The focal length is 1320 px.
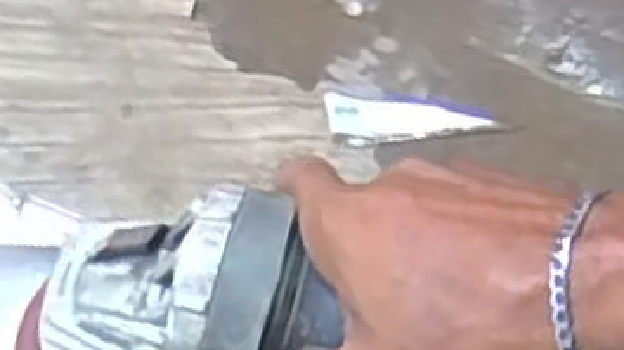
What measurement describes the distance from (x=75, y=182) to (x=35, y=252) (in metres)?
0.39

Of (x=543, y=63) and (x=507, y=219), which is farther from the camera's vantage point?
(x=543, y=63)

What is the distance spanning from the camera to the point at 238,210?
1.400 ft

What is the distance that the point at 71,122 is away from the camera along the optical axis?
96.7 cm

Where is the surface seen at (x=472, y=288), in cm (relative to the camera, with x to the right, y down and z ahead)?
(4.5, 3.2, 37.3)

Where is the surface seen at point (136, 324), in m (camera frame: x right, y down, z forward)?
(-0.057, 0.049, 0.430)

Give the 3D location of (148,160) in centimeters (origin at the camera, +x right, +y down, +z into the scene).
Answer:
(-11.8, -1.0, 95.9)

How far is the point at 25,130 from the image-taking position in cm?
96.3

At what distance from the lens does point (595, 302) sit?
13.91 inches

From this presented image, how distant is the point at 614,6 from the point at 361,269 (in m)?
0.71

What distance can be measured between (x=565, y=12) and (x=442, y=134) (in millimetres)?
159

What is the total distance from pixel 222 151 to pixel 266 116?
42mm

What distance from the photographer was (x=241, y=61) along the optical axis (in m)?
1.01

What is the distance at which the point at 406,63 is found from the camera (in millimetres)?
1006

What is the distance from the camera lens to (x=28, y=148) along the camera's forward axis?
0.96 meters

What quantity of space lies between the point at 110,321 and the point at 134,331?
0.037ft

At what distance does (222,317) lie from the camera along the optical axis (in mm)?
405

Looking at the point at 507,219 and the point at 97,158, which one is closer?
the point at 507,219

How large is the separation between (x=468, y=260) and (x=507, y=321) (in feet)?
0.07

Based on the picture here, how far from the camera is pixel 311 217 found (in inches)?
16.19
